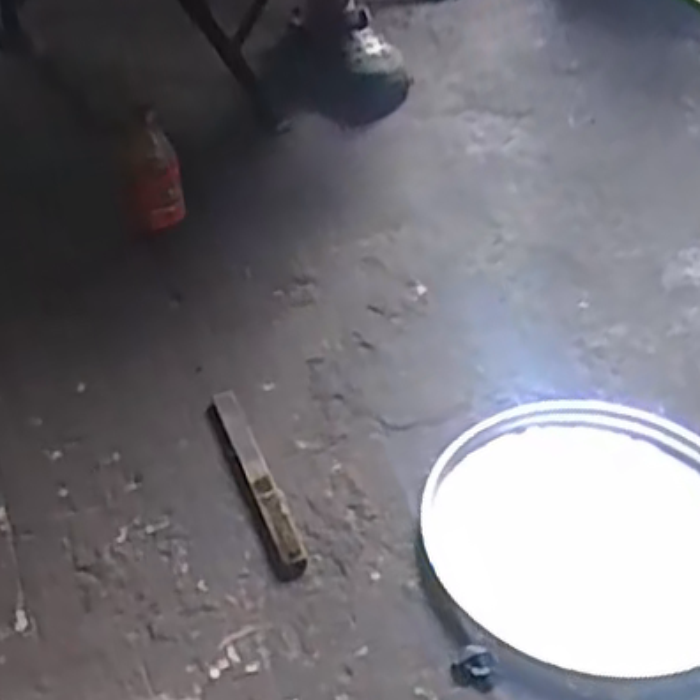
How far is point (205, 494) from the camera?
1.006 m

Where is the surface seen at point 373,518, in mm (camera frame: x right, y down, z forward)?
(22, 158, 996)

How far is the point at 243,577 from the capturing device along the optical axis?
947 mm

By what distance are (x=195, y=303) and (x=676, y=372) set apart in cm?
53.1

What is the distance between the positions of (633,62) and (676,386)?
75.3 cm

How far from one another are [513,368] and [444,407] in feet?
0.342

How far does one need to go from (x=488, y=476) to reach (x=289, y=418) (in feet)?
0.701

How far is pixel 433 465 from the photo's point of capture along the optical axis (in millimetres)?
1034

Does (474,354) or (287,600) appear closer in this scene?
(287,600)

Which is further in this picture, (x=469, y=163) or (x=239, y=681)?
(x=469, y=163)

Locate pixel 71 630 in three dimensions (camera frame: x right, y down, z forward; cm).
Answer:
(-24.0, 24.1, 91.3)

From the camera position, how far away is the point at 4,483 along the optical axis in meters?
1.033

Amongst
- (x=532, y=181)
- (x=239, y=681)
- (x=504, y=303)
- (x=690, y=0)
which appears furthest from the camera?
(x=690, y=0)

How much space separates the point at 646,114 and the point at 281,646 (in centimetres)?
101.5

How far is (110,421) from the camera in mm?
1091

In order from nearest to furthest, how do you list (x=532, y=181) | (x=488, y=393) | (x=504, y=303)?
(x=488, y=393)
(x=504, y=303)
(x=532, y=181)

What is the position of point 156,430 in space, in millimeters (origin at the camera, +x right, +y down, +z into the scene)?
(-196, 82, 1076)

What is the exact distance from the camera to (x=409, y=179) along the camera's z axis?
1.495 m

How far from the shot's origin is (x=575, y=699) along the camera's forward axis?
85.4 centimetres

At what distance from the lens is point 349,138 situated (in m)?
1.519

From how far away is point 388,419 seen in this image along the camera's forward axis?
1105 millimetres

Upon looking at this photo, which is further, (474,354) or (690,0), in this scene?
(690,0)

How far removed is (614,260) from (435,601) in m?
0.530
